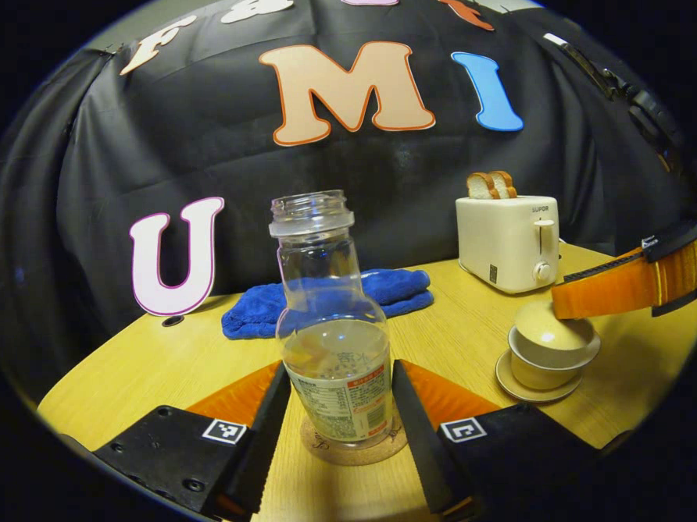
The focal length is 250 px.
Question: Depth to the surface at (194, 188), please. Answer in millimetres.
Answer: Roughly 462 mm from the viewpoint.

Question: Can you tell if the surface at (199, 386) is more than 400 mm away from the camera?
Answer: no

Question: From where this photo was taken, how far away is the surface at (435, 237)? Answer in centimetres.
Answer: Somewhere near 54.7 cm.

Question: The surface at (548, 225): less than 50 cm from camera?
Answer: yes

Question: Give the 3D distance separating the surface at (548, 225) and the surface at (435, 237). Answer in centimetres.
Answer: 29.4 cm

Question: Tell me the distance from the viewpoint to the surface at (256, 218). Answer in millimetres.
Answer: The depth is 498 mm.

